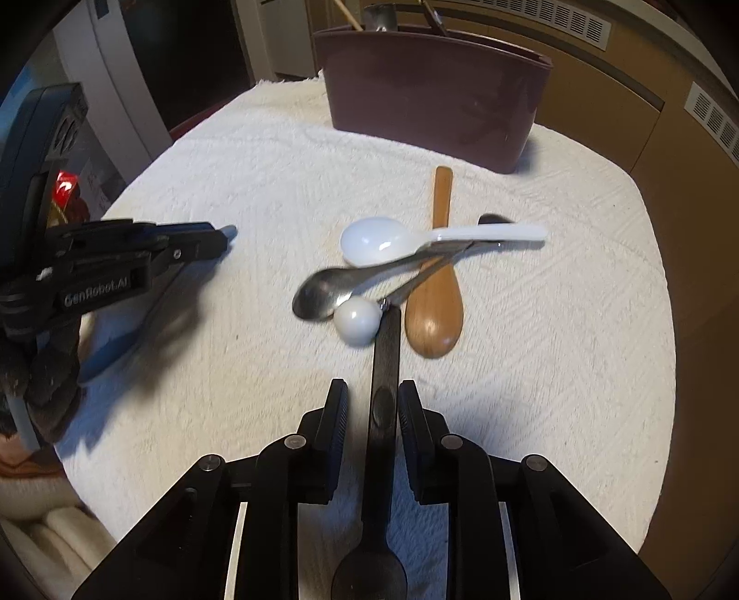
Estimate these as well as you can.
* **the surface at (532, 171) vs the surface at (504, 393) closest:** surface at (504, 393)
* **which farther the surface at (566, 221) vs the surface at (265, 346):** surface at (566, 221)
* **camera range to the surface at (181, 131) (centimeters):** 141.4
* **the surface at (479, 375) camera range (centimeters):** 13.0
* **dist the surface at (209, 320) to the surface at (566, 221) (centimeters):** 25.8
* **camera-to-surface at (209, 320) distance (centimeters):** 14.9
